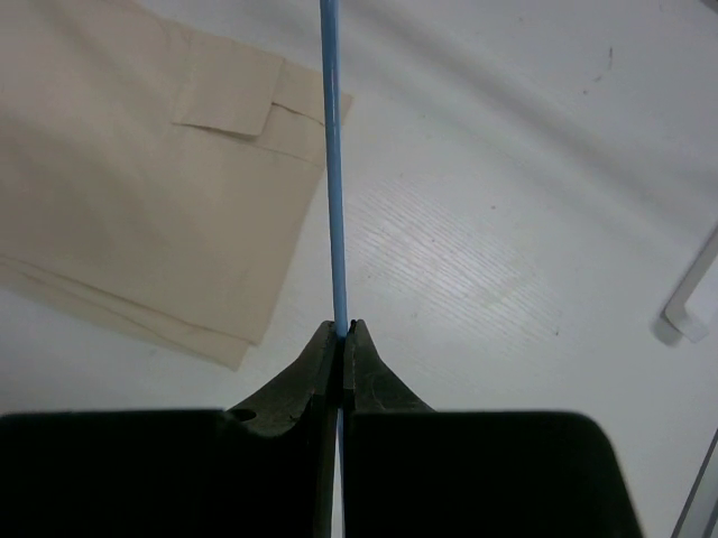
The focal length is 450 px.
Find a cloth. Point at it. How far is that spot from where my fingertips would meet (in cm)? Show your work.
Where the fingertips would meet: at (345, 329), depth ≈ 14.9 cm
Cloth: at (163, 142), depth ≈ 31.9 cm
Ahead = object depth - fingertip depth = 31.9 - 14.9 = 17.0 cm
Right of the fingertips ≈ -13.8 cm
Down from the fingertips ≈ -11.3 cm
Distance = √(ahead² + right² + down²) = √(17.0² + (-13.8)² + (-11.3)²) = 24.6 cm
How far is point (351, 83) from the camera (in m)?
0.386
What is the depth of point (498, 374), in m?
0.374
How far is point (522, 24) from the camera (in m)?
0.420
